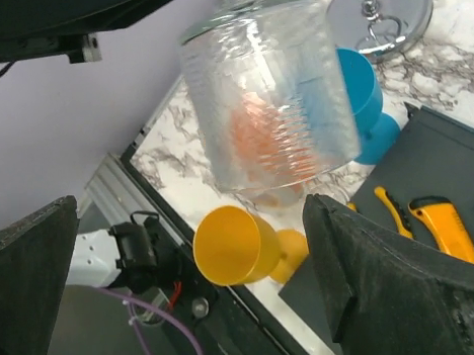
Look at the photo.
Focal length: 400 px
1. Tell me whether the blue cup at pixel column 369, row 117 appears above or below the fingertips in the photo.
In the photo, the blue cup at pixel column 369, row 117 is above the fingertips.
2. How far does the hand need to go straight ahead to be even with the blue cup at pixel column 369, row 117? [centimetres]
Roughly 20.2 centimetres ahead of the tips.
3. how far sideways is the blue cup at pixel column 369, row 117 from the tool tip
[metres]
Just about 0.169 metres to the right.
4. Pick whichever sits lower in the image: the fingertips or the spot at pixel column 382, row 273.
The spot at pixel column 382, row 273 is lower in the image.
